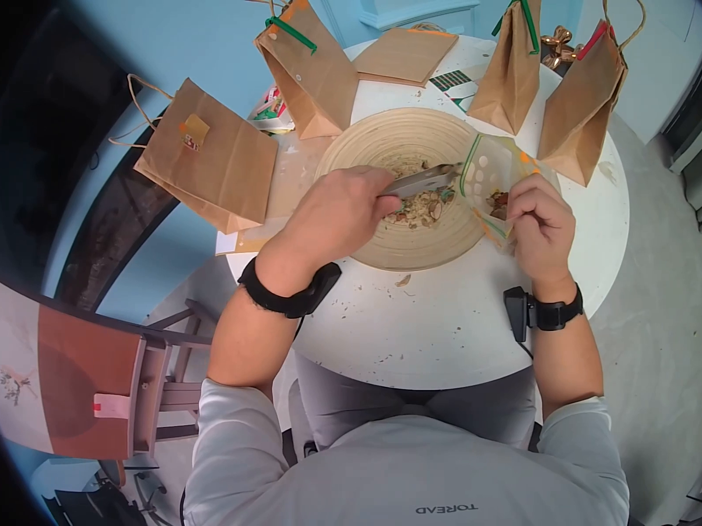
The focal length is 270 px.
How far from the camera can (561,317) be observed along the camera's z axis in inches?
9.29

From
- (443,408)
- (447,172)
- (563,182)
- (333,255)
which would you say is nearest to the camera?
(333,255)

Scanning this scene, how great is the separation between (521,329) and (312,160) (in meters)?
0.463

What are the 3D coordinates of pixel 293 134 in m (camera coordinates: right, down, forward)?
(-0.134, -0.284, 0.544)

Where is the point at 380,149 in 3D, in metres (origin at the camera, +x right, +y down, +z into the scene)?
(0.049, -0.199, 0.440)

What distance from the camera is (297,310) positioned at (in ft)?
0.912

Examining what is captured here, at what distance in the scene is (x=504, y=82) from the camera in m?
0.330

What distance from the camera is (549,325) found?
24.8cm

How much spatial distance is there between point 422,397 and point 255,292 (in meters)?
0.465

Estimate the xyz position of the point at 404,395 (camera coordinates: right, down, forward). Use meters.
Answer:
(0.112, 0.292, 0.534)

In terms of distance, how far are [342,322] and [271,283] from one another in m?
0.180

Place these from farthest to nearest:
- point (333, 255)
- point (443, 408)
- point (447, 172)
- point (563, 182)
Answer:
point (443, 408), point (563, 182), point (447, 172), point (333, 255)

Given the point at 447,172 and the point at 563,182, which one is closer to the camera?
the point at 447,172

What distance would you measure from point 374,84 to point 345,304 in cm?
49.8

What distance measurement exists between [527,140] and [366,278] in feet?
1.294

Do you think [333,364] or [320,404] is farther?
[320,404]

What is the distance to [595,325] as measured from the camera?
0.651 metres

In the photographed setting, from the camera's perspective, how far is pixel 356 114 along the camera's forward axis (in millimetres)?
508

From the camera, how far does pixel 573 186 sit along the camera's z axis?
1.104 ft

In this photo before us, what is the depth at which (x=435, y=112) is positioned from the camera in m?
0.405

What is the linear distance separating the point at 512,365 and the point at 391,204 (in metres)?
0.278

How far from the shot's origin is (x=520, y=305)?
0.278 m

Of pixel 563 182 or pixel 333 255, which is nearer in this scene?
pixel 333 255
